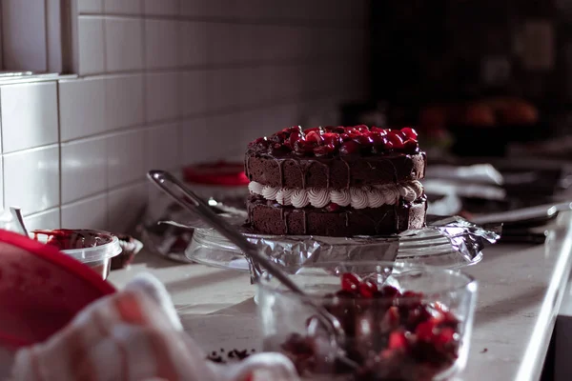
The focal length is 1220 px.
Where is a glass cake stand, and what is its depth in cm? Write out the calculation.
Pixel: (331, 250)
Edges: (188, 247), (480, 252)
Apparent size = √((480 - 188)² + (252 - 247)²) = 292 px
Actual size ≈ 31.9 cm
Depth = focal length × actual size / apparent size = 1220 × 31.9 / 292 = 133.3 cm
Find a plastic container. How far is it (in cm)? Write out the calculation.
Pixel: (84, 246)
Edges: (31, 231), (119, 253)
Apparent size = √((119 - 31)² + (253 - 231)²) = 91 px
Actual size ≈ 9.8 cm
Depth = focal length × actual size / apparent size = 1220 × 9.8 / 91 = 131.4 cm
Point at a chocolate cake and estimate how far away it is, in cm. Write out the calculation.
Pixel: (337, 181)
Edges: (249, 183), (422, 177)
Apparent size = √((422 - 249)² + (183 - 177)²) = 173 px
Actual size ≈ 19.3 cm
Depth = focal length × actual size / apparent size = 1220 × 19.3 / 173 = 136.1 cm
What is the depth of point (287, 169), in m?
1.36
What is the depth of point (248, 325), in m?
1.27
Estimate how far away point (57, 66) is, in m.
1.49
